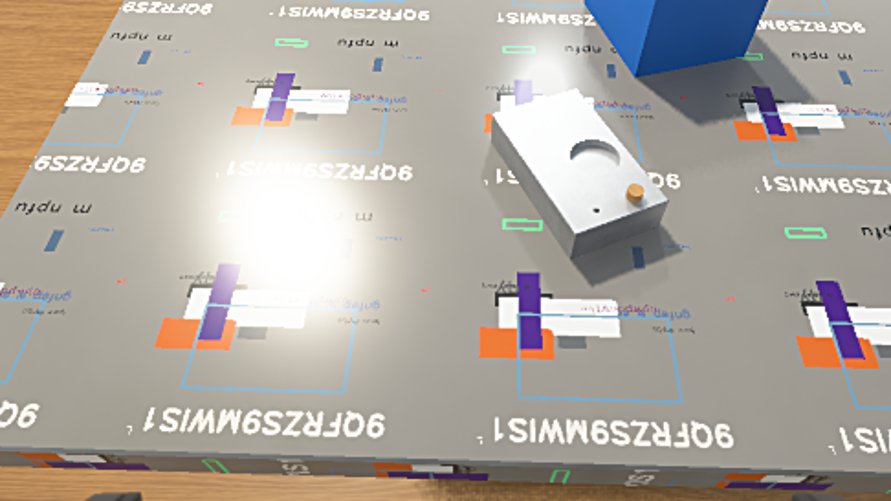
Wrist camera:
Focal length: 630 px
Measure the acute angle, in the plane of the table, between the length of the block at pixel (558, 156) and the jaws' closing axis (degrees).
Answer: 66
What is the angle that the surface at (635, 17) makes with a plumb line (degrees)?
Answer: 0
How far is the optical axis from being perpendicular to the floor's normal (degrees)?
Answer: 52
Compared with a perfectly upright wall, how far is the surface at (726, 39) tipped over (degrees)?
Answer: 0
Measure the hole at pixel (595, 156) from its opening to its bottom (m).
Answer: 0.005
